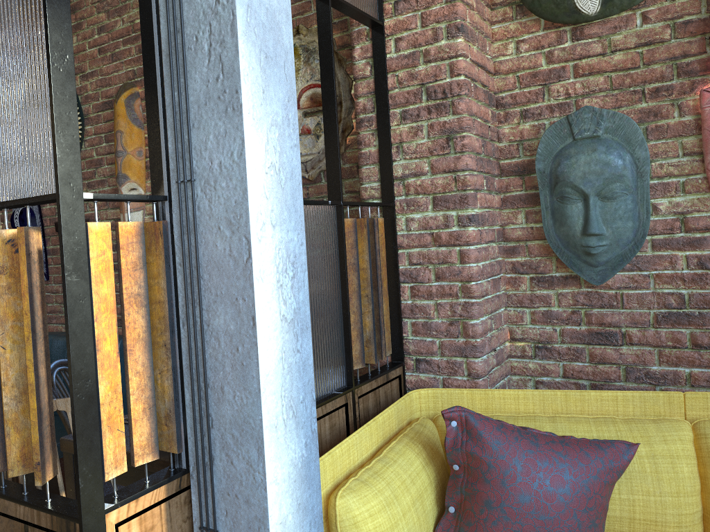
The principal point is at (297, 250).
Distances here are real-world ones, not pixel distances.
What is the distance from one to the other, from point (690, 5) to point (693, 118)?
1.21ft

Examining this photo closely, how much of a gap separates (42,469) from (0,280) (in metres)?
0.38

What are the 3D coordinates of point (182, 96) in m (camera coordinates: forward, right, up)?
(1.28, -0.24, 0.32)

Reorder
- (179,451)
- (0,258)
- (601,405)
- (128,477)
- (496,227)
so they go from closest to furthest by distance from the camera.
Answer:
(0,258), (179,451), (128,477), (601,405), (496,227)

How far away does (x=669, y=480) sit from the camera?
174cm

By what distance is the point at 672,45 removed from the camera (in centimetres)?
207

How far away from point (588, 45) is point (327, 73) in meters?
1.01

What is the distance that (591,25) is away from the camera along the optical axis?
2201 millimetres

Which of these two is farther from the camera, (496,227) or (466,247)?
(496,227)

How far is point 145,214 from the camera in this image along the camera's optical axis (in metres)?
3.54

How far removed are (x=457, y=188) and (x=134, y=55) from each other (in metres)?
2.24

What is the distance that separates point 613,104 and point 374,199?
2.96 feet

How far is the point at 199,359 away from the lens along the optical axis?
1284mm

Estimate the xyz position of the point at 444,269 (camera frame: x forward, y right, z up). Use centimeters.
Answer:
(217, 53, -7)

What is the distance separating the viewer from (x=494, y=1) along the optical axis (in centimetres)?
239

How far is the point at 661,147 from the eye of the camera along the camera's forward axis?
2097 millimetres

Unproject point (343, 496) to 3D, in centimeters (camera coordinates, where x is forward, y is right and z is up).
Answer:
(148, 11, -60)

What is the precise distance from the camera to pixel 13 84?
119 cm

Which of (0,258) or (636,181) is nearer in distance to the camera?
(0,258)

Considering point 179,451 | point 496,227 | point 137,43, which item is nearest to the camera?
point 179,451

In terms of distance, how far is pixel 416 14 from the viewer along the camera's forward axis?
2.19 m

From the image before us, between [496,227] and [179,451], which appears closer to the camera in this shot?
[179,451]

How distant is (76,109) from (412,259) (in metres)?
1.42
